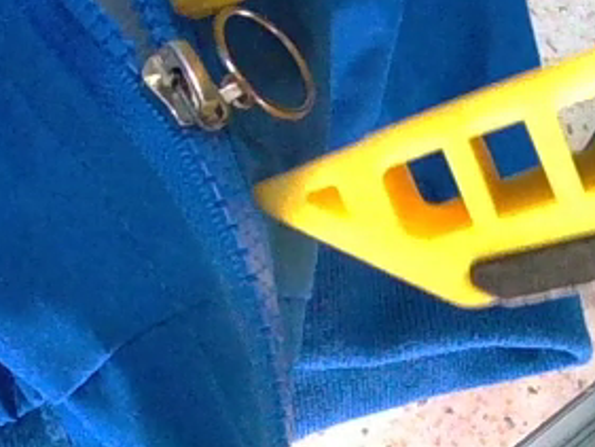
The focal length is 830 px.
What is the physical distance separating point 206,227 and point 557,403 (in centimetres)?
20.1

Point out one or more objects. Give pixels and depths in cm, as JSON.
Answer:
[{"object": "zipper slider", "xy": [185, 87], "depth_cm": 10.9}]

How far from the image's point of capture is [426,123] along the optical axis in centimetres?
10.1

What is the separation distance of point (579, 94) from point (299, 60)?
0.047 m

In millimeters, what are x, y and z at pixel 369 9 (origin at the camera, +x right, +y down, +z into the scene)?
(18, -55, 220)

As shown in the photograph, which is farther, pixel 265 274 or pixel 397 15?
pixel 397 15

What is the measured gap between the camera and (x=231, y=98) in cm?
11.4

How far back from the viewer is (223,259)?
0.346ft

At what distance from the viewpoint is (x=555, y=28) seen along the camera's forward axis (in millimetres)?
298

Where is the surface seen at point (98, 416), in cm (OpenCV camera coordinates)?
(-2.5, 2.4, 10.1)

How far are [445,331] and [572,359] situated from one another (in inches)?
1.89

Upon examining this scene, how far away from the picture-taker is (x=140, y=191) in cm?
11.0

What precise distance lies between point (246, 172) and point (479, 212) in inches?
1.26

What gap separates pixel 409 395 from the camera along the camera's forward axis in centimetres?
23.3

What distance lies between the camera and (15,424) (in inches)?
6.14

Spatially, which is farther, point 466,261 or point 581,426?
point 581,426

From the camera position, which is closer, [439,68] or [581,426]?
[439,68]

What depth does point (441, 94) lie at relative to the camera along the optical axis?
0.245 meters
